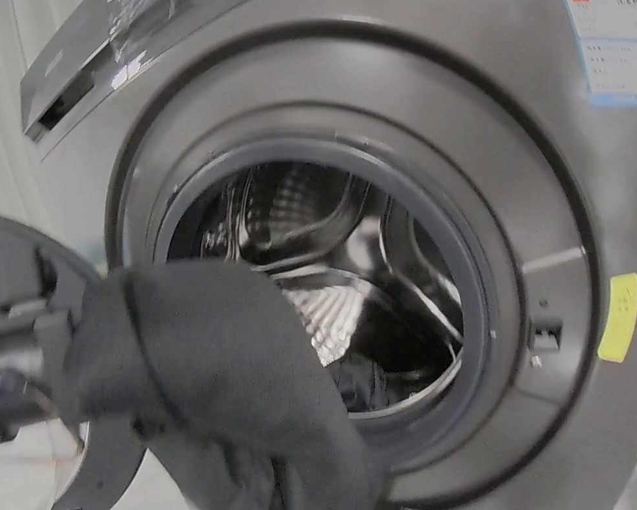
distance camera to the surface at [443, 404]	0.251 metres
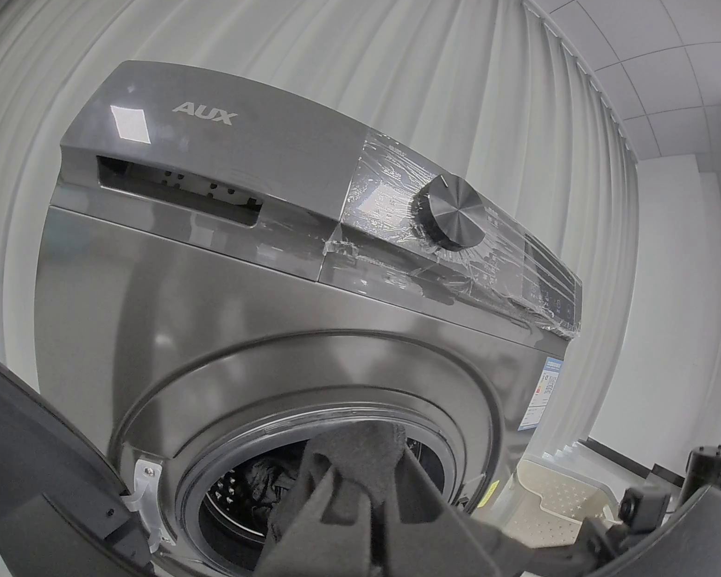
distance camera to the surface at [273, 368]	0.160 metres
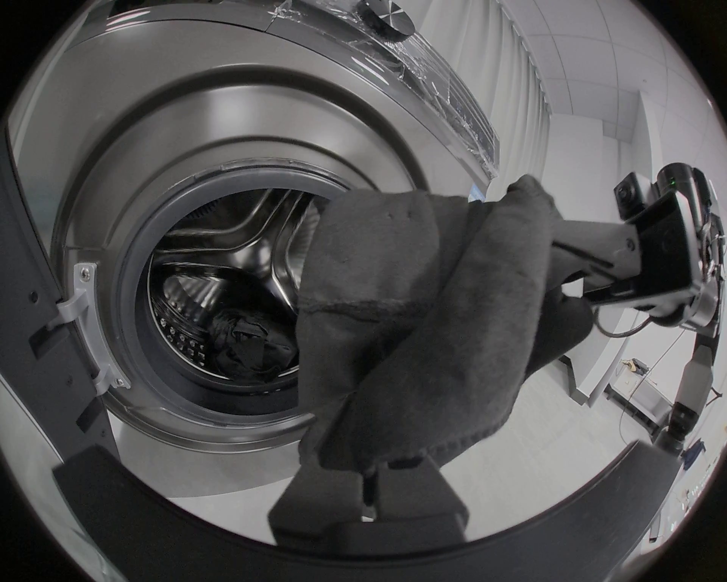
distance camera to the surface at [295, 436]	0.287 metres
